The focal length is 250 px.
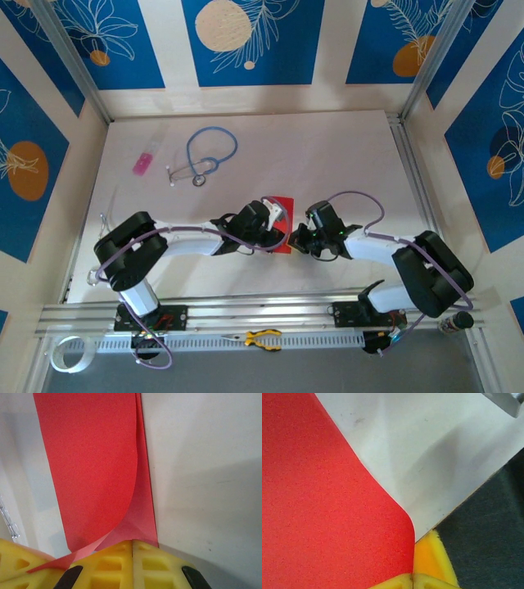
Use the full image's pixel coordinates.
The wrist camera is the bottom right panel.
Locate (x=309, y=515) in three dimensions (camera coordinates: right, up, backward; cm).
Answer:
(-4.2, -1.2, -12.9)

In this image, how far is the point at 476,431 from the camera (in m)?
0.185

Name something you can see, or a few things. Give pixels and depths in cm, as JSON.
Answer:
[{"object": "lifted paper", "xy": [295, 501], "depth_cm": 12.8}]

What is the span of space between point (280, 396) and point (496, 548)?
0.432ft

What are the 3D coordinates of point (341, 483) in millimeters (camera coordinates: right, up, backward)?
(-28, 4, -139)

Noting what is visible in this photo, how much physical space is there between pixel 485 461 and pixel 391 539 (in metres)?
0.095

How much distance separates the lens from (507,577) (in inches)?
3.43

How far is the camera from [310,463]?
0.443ft

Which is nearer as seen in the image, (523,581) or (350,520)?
(523,581)

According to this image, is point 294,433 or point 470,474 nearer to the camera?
point 294,433

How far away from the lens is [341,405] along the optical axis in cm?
15.0

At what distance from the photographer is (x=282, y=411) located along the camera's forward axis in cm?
13.7

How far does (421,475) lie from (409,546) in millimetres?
46

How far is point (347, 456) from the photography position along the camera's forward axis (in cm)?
14.4

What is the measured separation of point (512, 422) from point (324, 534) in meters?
0.173

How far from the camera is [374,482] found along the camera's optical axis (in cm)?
14.6

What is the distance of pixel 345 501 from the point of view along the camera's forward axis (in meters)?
0.137
